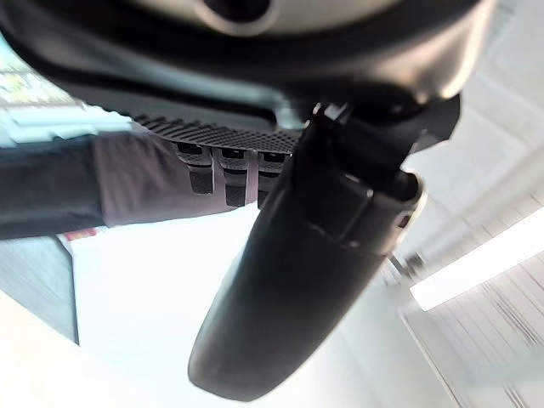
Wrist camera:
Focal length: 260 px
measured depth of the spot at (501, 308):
206.5 centimeters
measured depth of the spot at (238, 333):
7.1 centimeters
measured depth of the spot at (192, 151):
12.4 centimeters
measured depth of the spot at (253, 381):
7.8 centimeters
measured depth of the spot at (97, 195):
67.7 centimeters
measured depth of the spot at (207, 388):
8.6 centimeters
